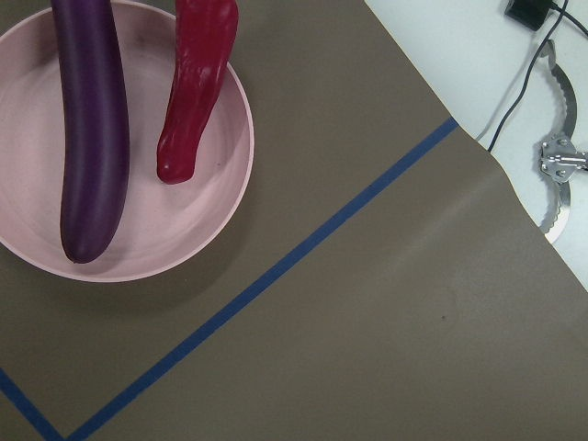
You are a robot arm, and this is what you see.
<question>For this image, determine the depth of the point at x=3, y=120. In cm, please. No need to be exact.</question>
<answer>31 centimeters</answer>
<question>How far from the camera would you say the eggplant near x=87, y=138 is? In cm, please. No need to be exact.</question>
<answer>28 centimeters</answer>
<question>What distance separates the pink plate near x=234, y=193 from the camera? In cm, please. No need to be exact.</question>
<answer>32 centimeters</answer>
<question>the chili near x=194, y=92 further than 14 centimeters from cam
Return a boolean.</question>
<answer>True</answer>
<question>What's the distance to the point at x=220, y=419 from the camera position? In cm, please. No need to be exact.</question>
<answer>33 centimeters</answer>
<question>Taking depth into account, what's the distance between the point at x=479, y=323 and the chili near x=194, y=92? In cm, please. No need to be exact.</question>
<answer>29 centimeters</answer>
